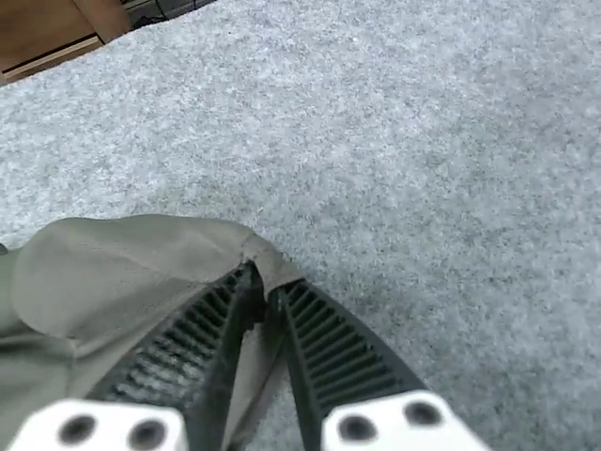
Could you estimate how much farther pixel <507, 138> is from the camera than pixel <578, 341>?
approximately 26 millimetres
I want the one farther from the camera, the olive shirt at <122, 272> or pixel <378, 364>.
the olive shirt at <122, 272>
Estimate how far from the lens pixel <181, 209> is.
approximately 191 millimetres
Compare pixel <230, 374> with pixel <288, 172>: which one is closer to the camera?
pixel <230, 374>
